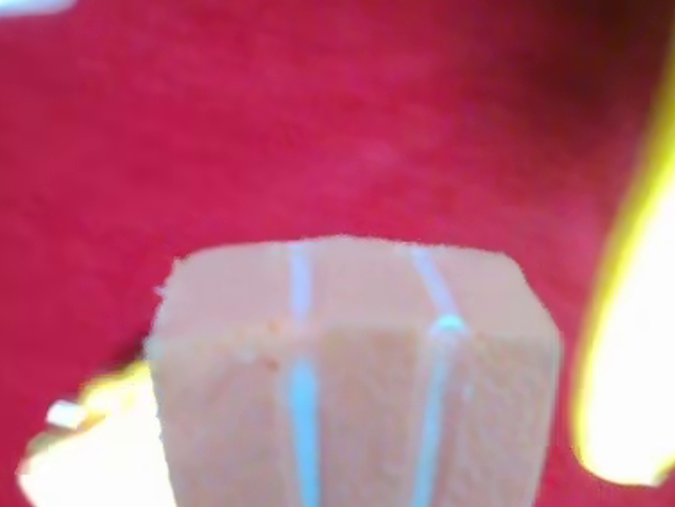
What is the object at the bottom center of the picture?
A pale block with two light blue stripes
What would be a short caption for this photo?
Striped block against a red background
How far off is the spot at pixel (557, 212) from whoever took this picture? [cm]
24.6
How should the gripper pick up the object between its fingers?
Center the fingers on its two opposite sides and close them gently until it is held firmly.
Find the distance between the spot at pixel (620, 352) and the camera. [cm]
22.2
